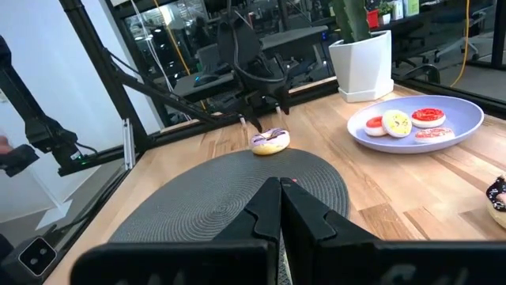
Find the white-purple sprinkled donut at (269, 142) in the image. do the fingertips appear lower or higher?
Lower

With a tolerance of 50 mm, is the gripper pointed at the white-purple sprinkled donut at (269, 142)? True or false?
False

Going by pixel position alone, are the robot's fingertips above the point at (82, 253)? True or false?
True

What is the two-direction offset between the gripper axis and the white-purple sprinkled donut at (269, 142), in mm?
Right by 12 mm, down by 114 mm

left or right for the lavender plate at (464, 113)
Right

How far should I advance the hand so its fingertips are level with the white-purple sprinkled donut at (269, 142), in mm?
About 366 mm

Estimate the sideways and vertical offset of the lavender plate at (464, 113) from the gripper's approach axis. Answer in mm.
Right by 321 mm, down by 43 mm

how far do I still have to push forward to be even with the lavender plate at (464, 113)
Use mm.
About 305 mm

